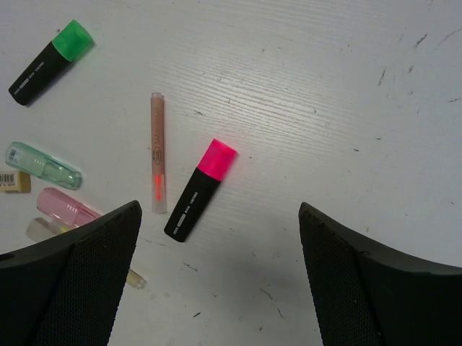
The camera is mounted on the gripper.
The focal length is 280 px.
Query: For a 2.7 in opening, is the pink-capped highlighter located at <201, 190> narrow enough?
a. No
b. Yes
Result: b. Yes
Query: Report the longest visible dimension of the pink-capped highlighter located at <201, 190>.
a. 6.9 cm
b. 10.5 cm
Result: b. 10.5 cm
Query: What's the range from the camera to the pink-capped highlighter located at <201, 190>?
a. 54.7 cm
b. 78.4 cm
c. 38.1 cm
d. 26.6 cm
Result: d. 26.6 cm
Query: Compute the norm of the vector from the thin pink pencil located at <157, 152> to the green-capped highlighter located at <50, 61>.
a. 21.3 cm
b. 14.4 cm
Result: b. 14.4 cm
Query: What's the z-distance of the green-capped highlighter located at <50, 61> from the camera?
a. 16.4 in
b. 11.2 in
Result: b. 11.2 in
